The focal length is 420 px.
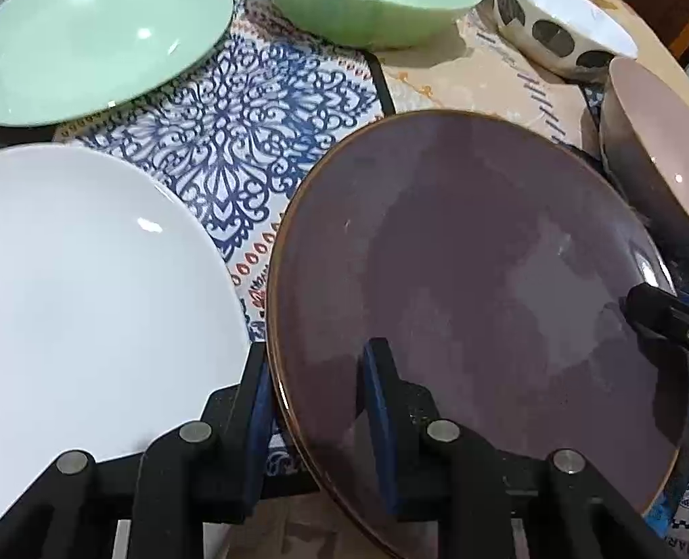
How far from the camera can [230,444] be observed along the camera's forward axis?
78 mm

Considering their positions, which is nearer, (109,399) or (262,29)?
(109,399)

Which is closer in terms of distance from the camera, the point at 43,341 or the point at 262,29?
the point at 43,341

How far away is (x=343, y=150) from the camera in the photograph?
0.146m

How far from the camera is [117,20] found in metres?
0.201

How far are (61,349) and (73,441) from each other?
0.034 metres

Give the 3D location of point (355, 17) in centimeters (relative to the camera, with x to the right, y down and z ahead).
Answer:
(0.7, -13.0, 17.7)

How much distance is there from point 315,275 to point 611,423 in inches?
5.26

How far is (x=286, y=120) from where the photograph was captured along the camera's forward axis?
0.175 meters

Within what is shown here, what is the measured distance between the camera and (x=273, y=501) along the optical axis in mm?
119

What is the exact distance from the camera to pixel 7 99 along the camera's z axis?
0.153 metres

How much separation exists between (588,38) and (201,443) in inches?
12.10

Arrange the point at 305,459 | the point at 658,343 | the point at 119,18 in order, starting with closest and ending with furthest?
the point at 305,459 → the point at 658,343 → the point at 119,18

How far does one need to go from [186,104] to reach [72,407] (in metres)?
0.147

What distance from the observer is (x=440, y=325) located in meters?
0.144

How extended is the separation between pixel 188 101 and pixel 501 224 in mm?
159

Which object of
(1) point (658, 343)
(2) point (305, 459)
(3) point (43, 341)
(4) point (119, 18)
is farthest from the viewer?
(4) point (119, 18)

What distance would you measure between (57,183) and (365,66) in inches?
6.22

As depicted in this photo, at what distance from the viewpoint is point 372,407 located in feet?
0.328

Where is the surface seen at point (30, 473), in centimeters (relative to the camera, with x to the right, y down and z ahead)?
(-10.8, 7.1, 10.3)

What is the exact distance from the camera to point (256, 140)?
0.170 meters

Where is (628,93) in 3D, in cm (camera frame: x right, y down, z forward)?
(19.9, -12.2, 21.6)

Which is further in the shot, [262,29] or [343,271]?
[262,29]
